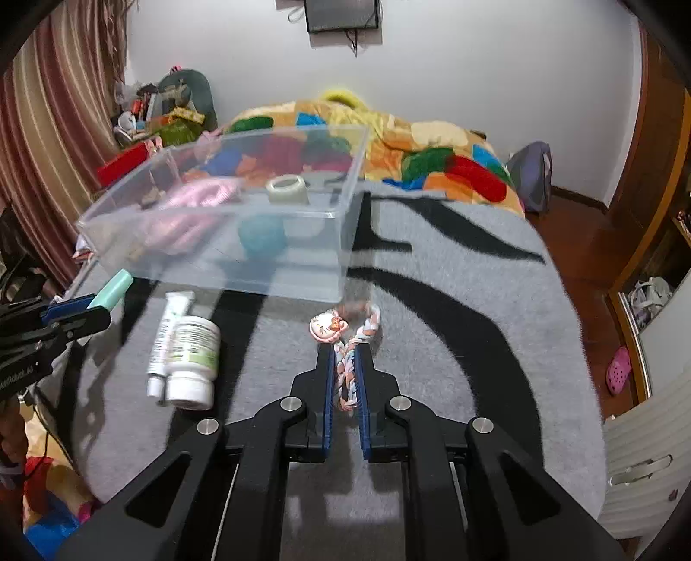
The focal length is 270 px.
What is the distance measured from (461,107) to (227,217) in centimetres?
170.2

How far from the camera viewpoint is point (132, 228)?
14.8 cm

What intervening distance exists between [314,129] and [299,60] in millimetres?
1535

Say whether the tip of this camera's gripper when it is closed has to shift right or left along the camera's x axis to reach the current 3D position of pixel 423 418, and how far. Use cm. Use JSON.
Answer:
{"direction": "right", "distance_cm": 2.3}

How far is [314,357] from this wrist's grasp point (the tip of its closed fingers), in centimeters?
2.4

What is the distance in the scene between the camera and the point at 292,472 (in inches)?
4.08

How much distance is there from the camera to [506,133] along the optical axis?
124.0cm

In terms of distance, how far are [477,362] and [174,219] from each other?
0.650ft

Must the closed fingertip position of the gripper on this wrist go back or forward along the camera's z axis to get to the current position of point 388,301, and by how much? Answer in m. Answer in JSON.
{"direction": "forward", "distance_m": 0.041}

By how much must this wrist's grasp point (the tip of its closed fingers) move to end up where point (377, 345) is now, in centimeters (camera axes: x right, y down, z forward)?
(2.1, -0.3, 2.0)

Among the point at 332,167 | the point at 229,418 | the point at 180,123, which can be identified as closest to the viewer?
the point at 229,418

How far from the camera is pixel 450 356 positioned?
13.8 centimetres

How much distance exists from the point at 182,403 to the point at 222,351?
0.149ft

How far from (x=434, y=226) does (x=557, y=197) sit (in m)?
2.083

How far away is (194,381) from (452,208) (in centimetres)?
26.1

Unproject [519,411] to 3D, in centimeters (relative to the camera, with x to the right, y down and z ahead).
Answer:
(10.0, 6.9, 11.1)

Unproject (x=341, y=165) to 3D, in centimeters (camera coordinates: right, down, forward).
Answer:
(0.3, -12.3, 25.0)

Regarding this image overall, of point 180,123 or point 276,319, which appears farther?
point 180,123

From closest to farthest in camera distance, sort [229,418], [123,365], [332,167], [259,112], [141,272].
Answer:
[229,418], [123,365], [141,272], [332,167], [259,112]

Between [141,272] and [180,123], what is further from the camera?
[180,123]

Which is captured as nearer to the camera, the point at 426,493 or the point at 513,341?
the point at 426,493

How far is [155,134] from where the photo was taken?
1.142 meters

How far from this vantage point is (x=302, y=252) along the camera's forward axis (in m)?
0.144

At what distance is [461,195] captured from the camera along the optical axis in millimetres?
479

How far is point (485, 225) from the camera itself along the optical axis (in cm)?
22.2

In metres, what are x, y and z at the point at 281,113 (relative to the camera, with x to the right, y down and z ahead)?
(-0.170, -0.513, 0.657)

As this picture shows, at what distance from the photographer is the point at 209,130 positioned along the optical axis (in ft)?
4.778
